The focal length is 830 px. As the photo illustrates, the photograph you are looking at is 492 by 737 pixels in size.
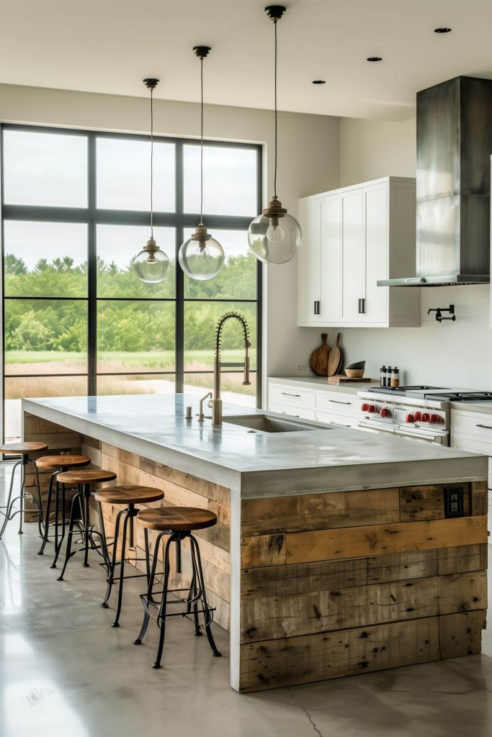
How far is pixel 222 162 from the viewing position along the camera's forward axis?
330 inches

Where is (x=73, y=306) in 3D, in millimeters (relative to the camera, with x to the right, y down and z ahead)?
(-1652, -591, 7930)

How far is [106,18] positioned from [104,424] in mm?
2307

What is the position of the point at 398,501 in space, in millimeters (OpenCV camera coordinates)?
(609, 530, 3295)

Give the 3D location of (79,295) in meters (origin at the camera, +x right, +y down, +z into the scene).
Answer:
(-1.60, -0.70, 7.95)

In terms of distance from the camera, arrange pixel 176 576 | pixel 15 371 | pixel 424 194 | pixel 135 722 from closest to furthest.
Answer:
pixel 135 722 < pixel 176 576 < pixel 424 194 < pixel 15 371

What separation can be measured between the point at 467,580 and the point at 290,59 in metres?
3.60

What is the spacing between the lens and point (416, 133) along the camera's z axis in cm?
652

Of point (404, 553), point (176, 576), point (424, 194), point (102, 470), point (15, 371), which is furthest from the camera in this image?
point (15, 371)

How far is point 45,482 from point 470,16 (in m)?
4.10

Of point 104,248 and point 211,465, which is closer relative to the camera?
point 211,465

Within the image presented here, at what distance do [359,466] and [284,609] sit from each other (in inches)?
24.1

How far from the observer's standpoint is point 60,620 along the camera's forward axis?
3.86 m

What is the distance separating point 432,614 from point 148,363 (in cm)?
522

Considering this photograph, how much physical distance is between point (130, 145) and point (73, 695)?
19.9 feet

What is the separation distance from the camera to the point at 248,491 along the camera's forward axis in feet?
9.87

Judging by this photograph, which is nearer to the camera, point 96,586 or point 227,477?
point 227,477

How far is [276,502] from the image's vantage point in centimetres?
307

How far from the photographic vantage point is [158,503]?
4699mm

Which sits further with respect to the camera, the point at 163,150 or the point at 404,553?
the point at 163,150

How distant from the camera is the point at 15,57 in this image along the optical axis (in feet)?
17.9

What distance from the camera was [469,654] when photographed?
3449mm

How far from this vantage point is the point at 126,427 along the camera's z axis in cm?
426
